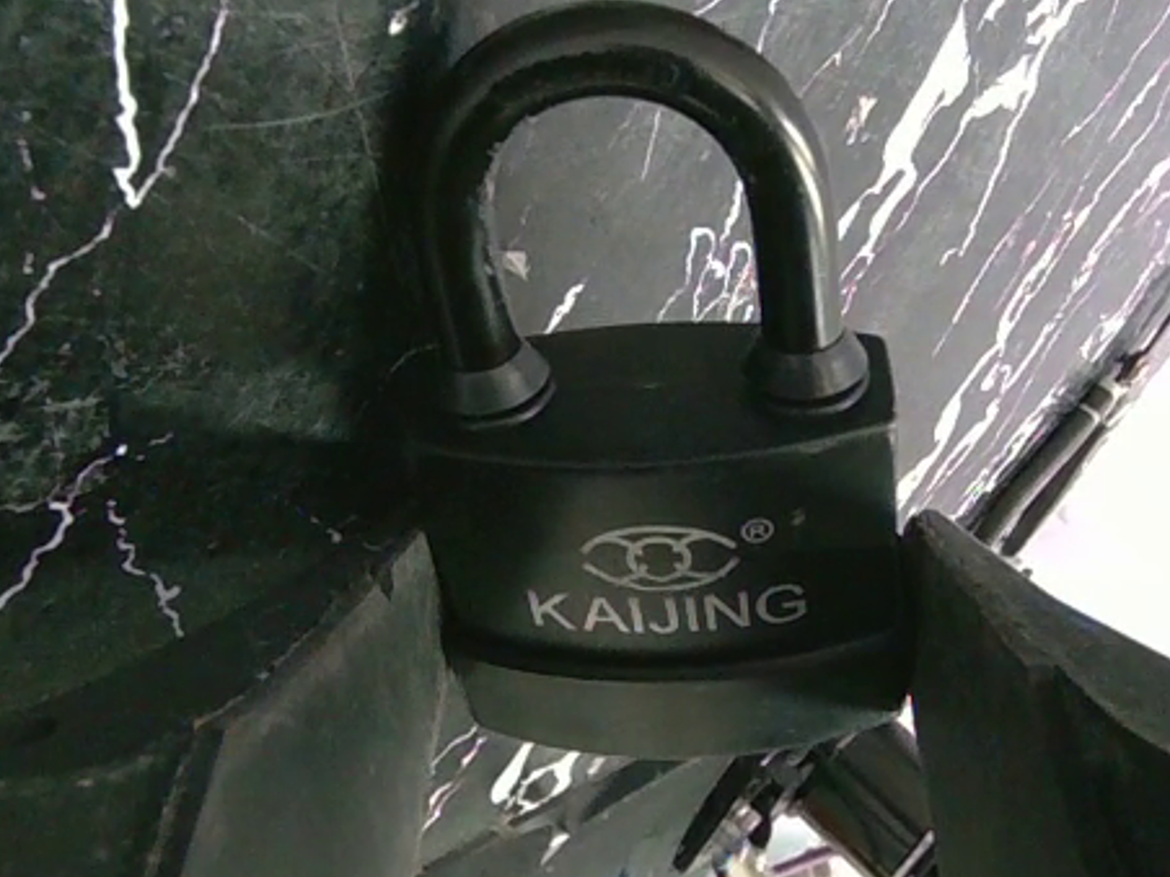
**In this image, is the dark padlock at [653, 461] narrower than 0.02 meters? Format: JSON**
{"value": false}

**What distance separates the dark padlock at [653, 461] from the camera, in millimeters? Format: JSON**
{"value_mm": 113}

